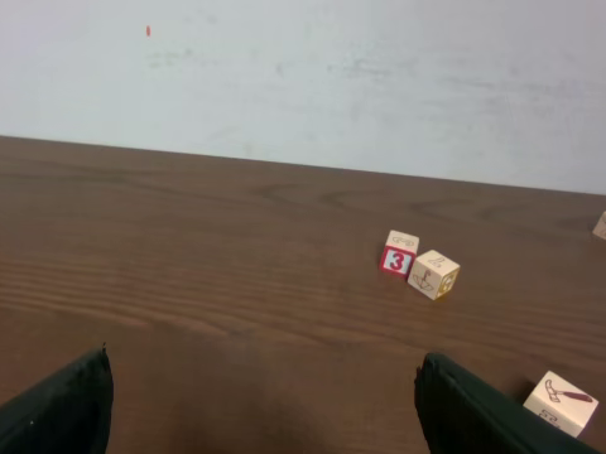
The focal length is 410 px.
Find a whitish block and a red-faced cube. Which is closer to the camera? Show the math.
Whitish block: pixel (558, 402), depth ≈ 25.3 cm
Red-faced cube: pixel (398, 257), depth ≈ 39.3 cm
Comparison: 25.3 < 39.3
Closer: whitish block
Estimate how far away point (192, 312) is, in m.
0.341
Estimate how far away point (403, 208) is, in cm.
52.1
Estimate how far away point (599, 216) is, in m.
0.542
